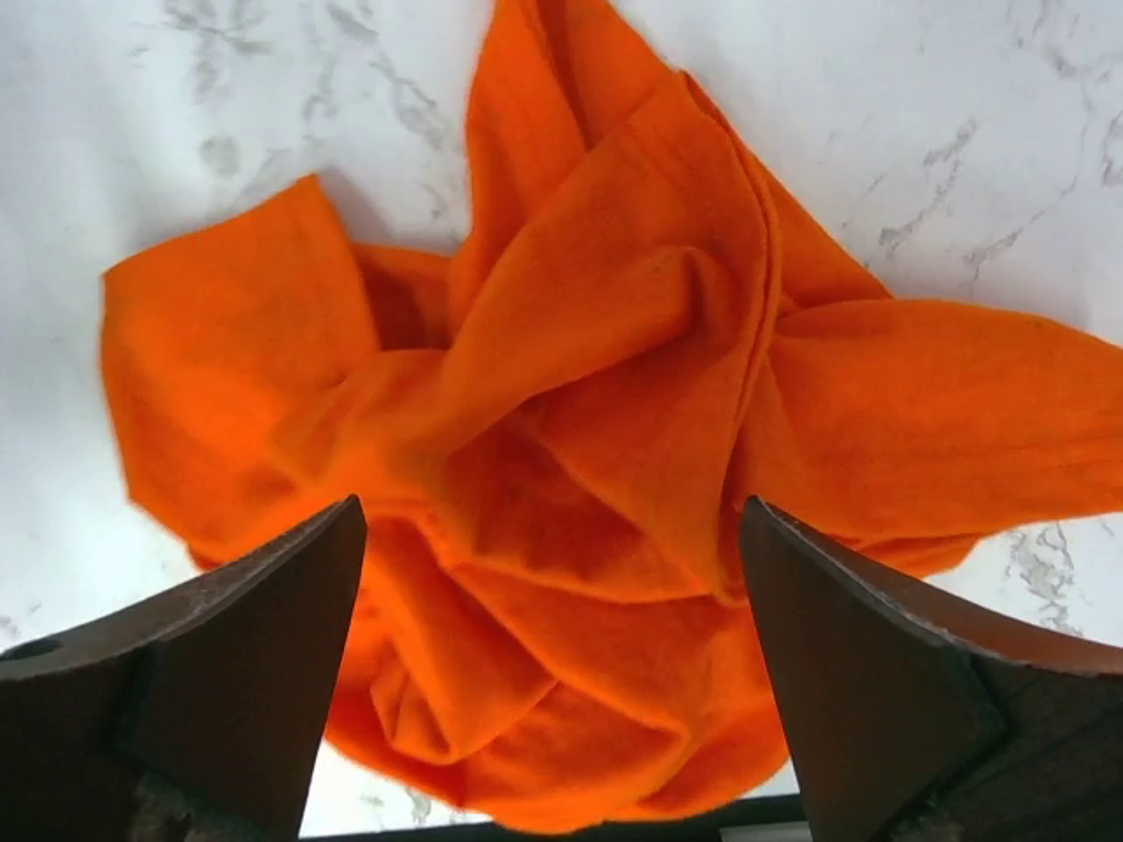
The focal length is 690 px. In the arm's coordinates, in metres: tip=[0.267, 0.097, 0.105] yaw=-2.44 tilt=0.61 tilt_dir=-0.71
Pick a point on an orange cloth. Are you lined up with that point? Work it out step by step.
Orange cloth: at (551, 407)
Where the gripper would land if lowered vertically: (565, 462)
Offset right in the picture: about -0.005 m
Offset up in the picture: about 0.012 m
Picture right, in the arm's axes = (cos(yaw), sin(yaw)) = (cos(-2.44), sin(-2.44)) = (-0.764, -0.645)
Picture up, in the arm's axes = (-sin(yaw), cos(yaw)) = (0.645, -0.764)
Move = offset right * picture right + offset up * picture up = -0.005 * (-0.764, -0.645) + 0.012 * (0.645, -0.764) = (0.012, -0.006) m
Target = tip + move = (0.267, 0.097) + (0.012, -0.006) = (0.279, 0.091) m
Length of the move = sqrt(0.012^2 + (-0.006)^2) = 0.013 m
Lined up (within 0.02 m)? 0.013 < 0.02, so yes
